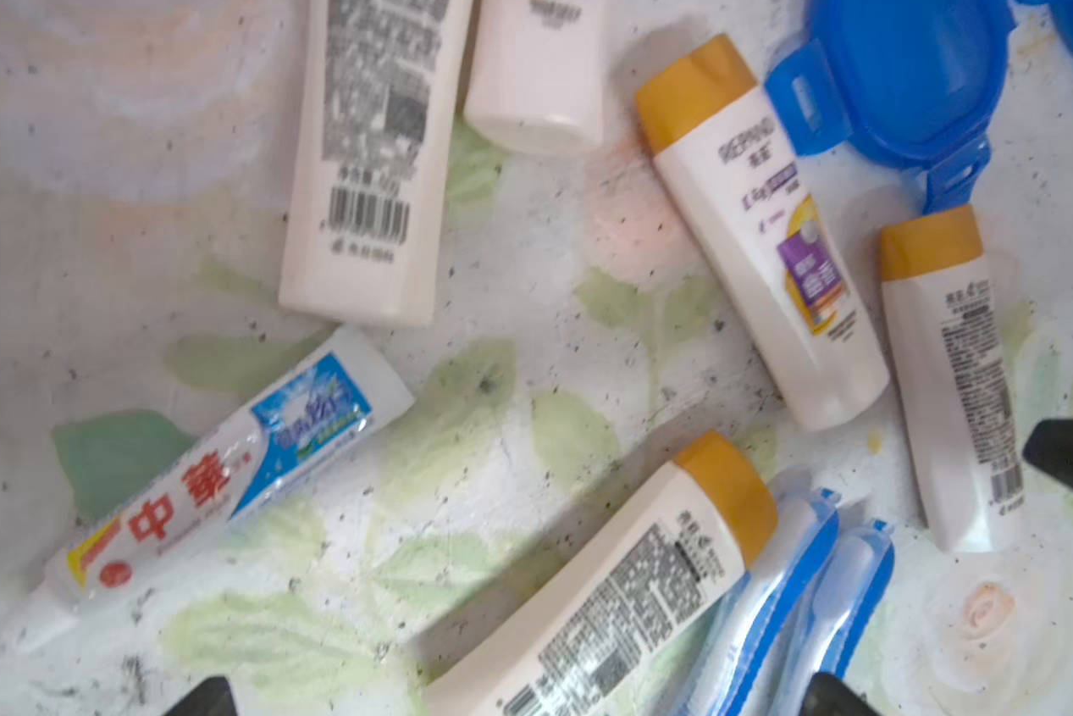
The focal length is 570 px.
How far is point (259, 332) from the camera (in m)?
0.156
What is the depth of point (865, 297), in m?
0.220
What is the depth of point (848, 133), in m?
0.206
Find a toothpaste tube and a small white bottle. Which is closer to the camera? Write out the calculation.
Toothpaste tube: pixel (342, 395), depth ≈ 15.4 cm
Small white bottle: pixel (670, 554), depth ≈ 17.5 cm
Comparison: 15.4 < 17.5
Answer: toothpaste tube
